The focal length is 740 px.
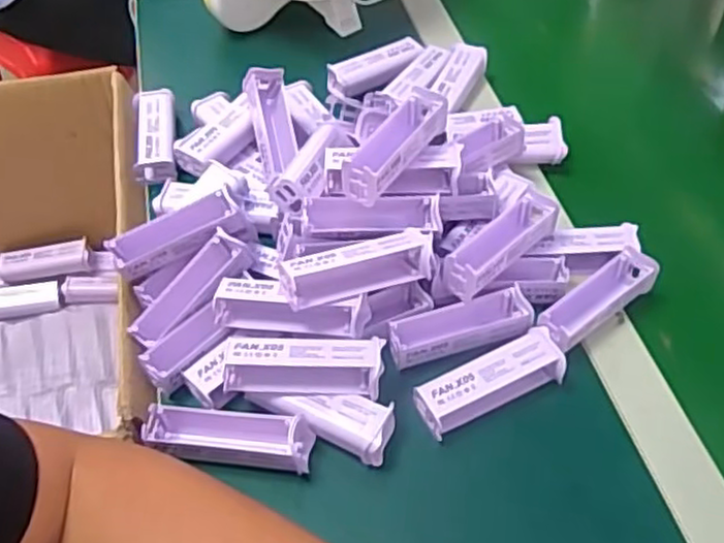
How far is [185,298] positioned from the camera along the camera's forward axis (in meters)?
0.525

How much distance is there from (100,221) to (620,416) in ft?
2.051

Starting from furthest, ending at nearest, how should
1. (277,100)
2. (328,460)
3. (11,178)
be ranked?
(11,178)
(277,100)
(328,460)

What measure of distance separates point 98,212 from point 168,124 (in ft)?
0.775

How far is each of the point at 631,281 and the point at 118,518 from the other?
0.383m

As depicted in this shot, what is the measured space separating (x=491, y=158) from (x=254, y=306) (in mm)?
230

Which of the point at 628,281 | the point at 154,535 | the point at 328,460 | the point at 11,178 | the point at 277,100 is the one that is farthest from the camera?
the point at 11,178

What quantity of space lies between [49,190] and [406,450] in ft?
1.818

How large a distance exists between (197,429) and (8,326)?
46.6cm

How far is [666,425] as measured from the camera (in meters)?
0.484

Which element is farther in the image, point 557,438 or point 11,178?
point 11,178

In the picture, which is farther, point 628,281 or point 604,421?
point 628,281

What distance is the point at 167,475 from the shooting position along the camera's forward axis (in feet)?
1.312

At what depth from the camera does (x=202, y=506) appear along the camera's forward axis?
1.274ft

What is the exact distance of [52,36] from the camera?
1283mm

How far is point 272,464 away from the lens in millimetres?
458

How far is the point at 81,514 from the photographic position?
377 millimetres

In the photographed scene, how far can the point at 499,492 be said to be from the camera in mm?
462

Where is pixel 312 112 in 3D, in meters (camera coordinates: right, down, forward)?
(-0.046, -0.147, 0.679)

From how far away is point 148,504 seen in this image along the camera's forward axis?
0.385 metres

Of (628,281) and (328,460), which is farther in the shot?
(628,281)

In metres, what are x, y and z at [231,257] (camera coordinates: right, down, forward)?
(-0.094, -0.010, 0.532)

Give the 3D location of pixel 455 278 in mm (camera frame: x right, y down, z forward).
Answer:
(65, 5, 510)
